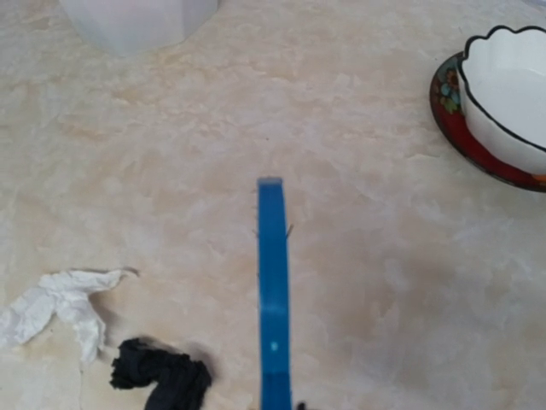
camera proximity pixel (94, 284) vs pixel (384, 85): Pixel (94, 284)
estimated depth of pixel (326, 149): 342 mm
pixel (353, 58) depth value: 394 mm
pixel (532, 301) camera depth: 267 mm
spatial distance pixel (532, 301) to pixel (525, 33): 227 mm
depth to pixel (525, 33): 329 mm
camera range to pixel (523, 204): 304 mm
